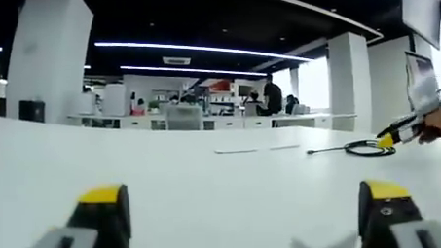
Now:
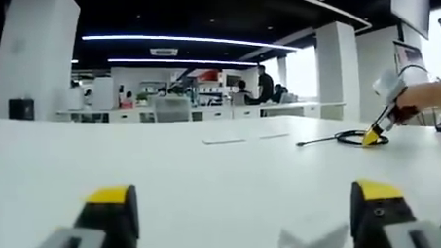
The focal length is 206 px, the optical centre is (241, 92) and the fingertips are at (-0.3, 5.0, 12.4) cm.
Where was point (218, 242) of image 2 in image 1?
out of view
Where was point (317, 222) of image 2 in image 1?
[327, 232]
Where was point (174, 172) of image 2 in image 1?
[183, 179]
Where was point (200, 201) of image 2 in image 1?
[208, 209]
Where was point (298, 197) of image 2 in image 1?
[308, 207]
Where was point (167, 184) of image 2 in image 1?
[175, 190]
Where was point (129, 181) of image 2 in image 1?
[123, 181]
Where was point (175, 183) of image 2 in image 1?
[184, 190]
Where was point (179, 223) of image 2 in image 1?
[185, 228]
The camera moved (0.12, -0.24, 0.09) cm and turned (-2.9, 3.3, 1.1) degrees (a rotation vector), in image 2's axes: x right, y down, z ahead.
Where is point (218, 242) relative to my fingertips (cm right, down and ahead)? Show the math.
Match in image 1: out of view, so can't triangulate
Estimated depth: about 15.2 cm
Right of the camera: about -2.1 cm
Down from the camera: about 13.9 cm
Offset = (right, down, depth) - fingertips = (-2.1, 13.9, 15.2) - (-0.3, 5.0, 12.4) = (-1.8, 8.9, 2.8) cm
Between the fingers? no
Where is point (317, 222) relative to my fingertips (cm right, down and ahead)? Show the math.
Match in image 1: (327, 232)
Lens distortion: too large to triangulate
Estimated depth: about 12.3 cm
Right of the camera: about 5.6 cm
Down from the camera: about 9.7 cm
Offset = (right, down, depth) - fingertips = (5.6, 9.7, 12.3) - (-0.3, 5.0, 12.4) = (5.9, 4.7, -0.1) cm
Between the fingers? no
